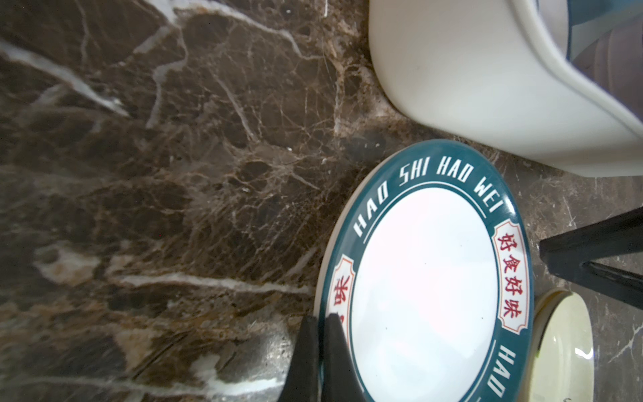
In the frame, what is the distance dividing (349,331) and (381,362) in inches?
1.25

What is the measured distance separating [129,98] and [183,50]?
30 millimetres

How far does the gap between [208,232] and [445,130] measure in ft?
0.514

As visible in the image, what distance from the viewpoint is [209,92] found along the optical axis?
102 millimetres

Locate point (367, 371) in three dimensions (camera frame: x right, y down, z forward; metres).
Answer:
(0.025, 0.083, 0.118)

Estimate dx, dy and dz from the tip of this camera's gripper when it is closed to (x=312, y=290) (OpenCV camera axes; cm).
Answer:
(-0.3, -0.6, 2.6)

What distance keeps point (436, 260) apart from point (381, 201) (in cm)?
6.4

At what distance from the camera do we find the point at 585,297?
0.276m

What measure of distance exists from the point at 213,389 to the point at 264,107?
122mm

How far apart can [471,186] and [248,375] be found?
16.4cm

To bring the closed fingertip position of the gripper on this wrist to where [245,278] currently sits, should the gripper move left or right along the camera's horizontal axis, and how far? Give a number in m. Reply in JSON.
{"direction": "left", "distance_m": 0.034}

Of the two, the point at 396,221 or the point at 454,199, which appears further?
the point at 454,199

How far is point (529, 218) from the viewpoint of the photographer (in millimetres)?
224

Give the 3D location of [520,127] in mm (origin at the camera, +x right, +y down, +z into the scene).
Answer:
(121, -41, 135)

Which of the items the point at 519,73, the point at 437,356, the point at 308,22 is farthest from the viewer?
the point at 437,356

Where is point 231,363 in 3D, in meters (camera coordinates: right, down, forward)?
(-0.039, 0.068, 0.102)

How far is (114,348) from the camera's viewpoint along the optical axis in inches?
3.33

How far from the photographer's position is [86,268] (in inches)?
3.23

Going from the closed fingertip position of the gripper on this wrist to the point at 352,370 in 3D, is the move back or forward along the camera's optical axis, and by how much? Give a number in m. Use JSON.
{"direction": "back", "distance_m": 0.028}

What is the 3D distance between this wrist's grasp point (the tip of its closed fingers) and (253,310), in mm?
33

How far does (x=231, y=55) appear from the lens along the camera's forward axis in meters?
0.107

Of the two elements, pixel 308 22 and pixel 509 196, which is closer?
pixel 308 22

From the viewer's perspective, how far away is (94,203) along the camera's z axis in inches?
3.30

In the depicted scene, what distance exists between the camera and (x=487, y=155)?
7.75 inches

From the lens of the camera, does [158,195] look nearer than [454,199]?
Yes

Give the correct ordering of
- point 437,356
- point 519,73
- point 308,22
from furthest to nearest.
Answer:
1. point 437,356
2. point 308,22
3. point 519,73

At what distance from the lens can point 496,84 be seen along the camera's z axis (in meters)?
0.097
